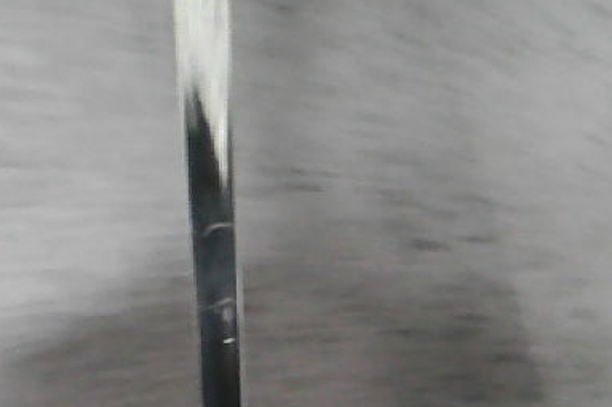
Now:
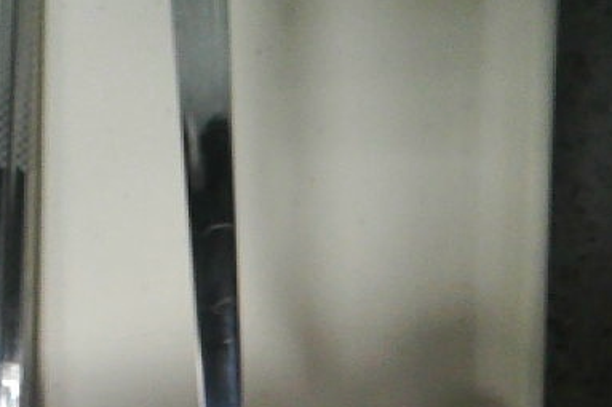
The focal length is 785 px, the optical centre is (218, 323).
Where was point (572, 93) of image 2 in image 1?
out of view
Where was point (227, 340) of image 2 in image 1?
moved
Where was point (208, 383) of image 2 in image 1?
moved
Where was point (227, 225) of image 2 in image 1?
moved
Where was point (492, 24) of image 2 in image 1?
out of view
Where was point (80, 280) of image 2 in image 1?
out of view
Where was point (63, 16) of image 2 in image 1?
out of view
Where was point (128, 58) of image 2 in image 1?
out of view
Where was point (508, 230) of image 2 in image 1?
out of view
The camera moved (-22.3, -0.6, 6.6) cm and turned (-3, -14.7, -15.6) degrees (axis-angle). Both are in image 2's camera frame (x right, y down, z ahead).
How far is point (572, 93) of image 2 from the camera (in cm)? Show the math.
Match in image 1: out of view, so can't triangulate
Depth: about 12.8 cm
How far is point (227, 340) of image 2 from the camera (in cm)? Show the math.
Match in image 1: it moved, so can't triangulate
Depth: about 10.5 cm
